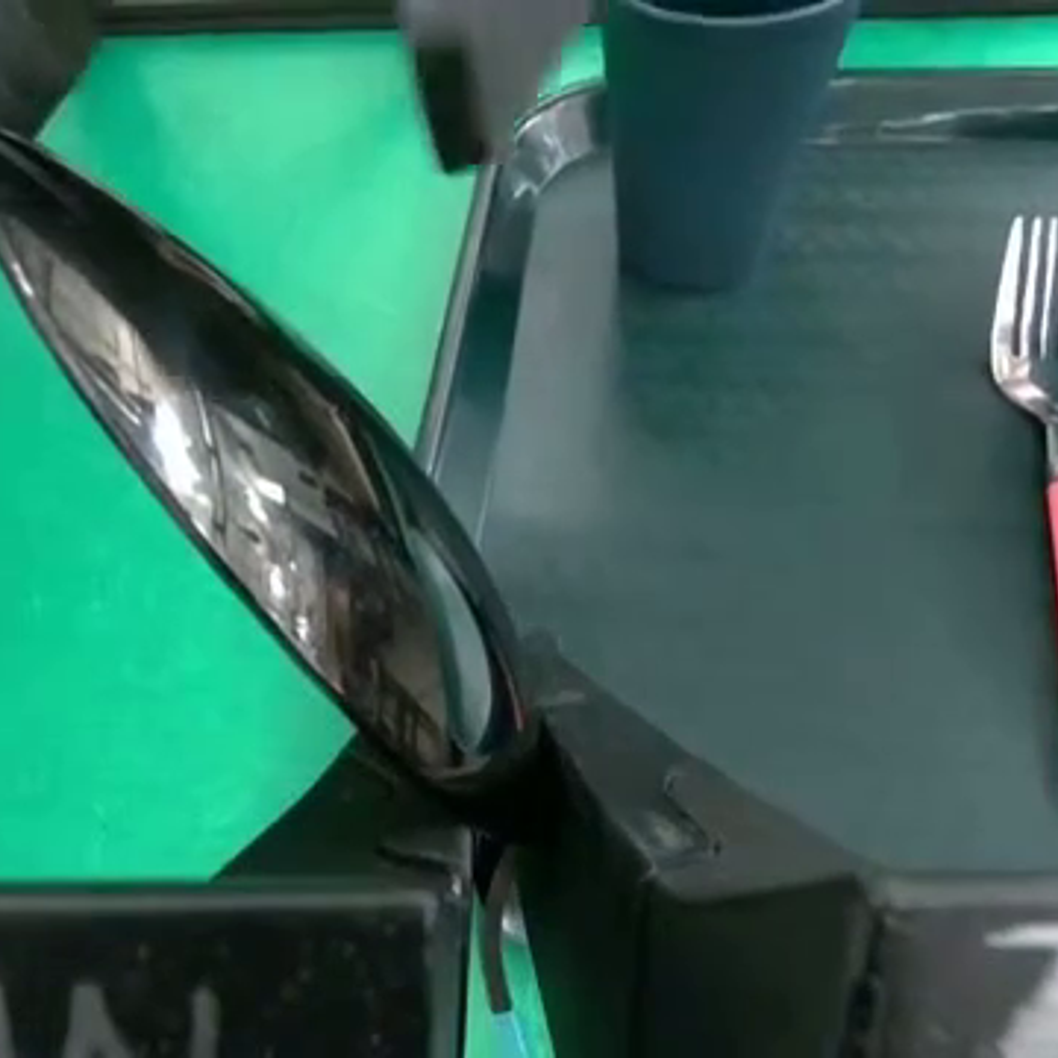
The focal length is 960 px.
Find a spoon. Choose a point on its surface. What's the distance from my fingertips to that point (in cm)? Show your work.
Where the fingertips would meet: pixel (507, 689), depth ≈ 10.9 cm
Spoon: pixel (280, 471), depth ≈ 7.7 cm
Forward = object depth - fingertip depth = 7.7 - 10.9 = -3.2 cm
Right of the fingertips ≈ -2.1 cm
Down from the fingertips ≈ -2.3 cm
Straight-line distance = √(forward² + right² + down²) = √((-3.2)² + (-2.1)² + (-2.3)²) = 4.5 cm
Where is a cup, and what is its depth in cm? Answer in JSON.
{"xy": [718, 63], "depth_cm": 26.8}
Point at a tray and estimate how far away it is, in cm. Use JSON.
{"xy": [736, 468], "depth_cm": 30.3}
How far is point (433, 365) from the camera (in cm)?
33.1
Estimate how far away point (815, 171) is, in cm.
37.2
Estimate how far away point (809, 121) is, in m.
0.297
